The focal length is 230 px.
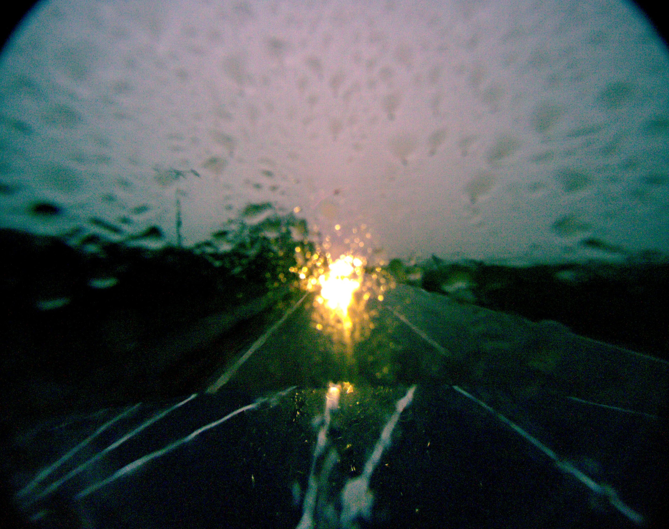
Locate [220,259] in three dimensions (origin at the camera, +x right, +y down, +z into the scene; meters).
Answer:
(-9.22, -0.56, 18.80)

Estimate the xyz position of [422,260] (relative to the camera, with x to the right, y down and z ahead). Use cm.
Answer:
(89, -7, 242)

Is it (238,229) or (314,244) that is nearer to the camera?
(238,229)

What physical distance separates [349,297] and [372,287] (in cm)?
566

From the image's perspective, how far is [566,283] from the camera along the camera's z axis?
28531 millimetres

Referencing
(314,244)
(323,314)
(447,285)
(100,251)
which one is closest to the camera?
(323,314)

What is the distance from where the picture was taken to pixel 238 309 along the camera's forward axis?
11.0 meters

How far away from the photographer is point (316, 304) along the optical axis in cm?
1028

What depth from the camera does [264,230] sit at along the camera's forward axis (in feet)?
104

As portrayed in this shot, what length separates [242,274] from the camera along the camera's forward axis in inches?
720

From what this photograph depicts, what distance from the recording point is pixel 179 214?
29162 millimetres

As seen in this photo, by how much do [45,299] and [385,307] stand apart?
33.9ft

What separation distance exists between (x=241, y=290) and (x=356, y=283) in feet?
30.8

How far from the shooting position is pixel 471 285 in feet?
90.3

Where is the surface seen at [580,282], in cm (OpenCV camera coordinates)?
(3026, 195, 2900)

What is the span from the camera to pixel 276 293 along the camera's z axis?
54.9ft

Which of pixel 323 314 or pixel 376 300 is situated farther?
pixel 376 300

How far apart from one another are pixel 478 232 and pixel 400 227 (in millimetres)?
702

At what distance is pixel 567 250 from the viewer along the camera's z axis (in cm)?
179

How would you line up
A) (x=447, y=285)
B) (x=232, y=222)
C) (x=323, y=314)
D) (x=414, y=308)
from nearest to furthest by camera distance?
(x=323, y=314) → (x=414, y=308) → (x=447, y=285) → (x=232, y=222)

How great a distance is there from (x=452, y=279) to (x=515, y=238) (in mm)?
40655

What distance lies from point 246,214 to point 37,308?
26427 millimetres

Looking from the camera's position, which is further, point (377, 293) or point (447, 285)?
point (447, 285)
